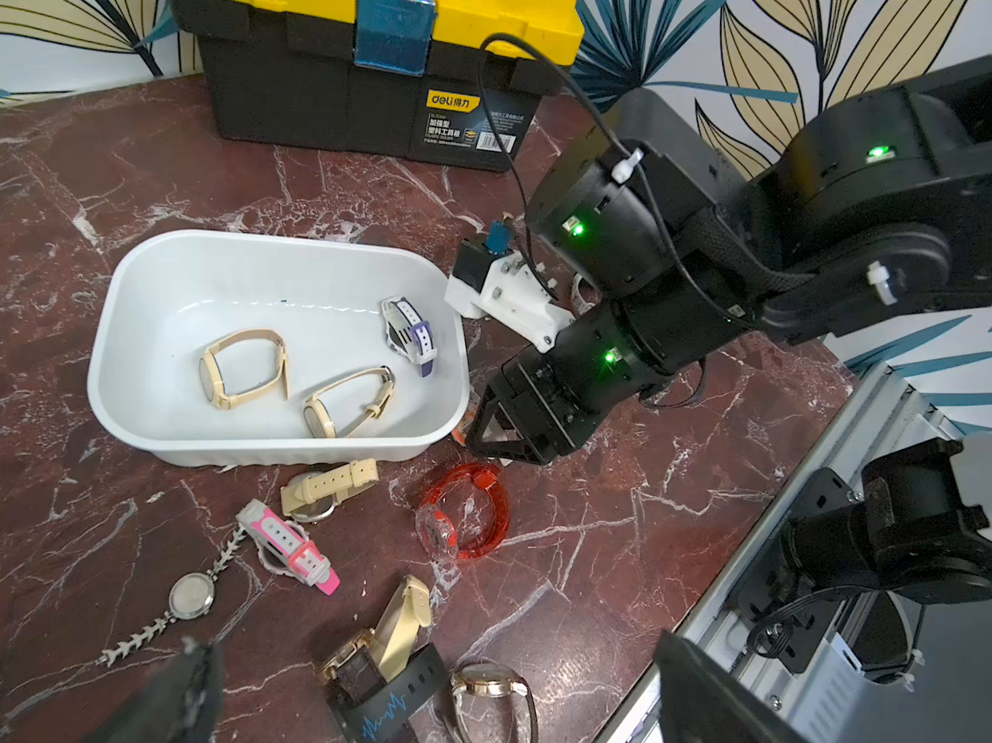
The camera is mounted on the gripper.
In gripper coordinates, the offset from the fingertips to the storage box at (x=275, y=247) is 12.6 cm left, 2.9 cm up and 30.5 cm forward.
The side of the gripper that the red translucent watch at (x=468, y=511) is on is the right.
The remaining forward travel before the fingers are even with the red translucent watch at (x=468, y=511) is 22.6 cm.
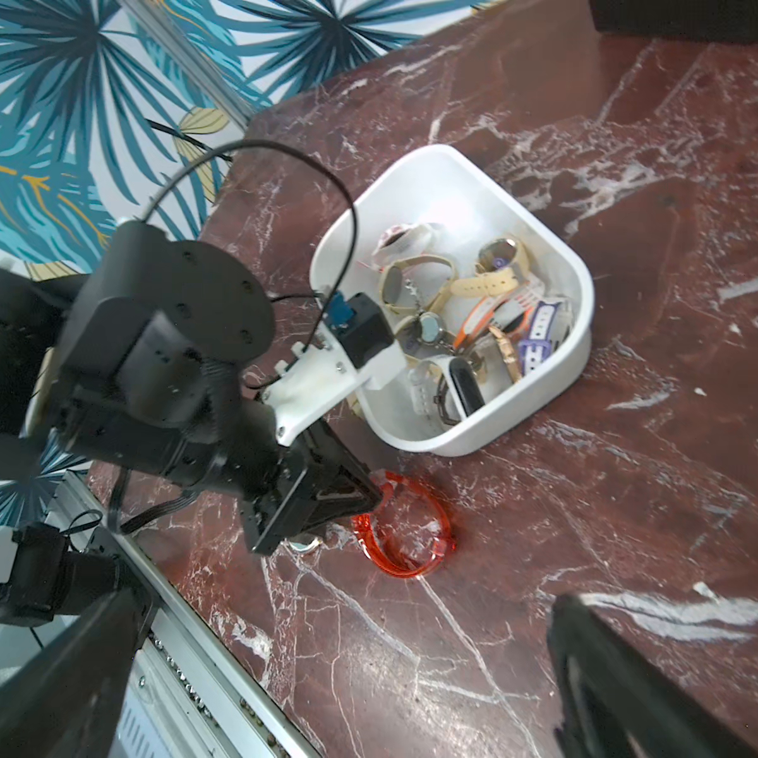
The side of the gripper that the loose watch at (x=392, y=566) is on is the right.
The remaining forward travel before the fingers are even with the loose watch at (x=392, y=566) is 16.2 cm.
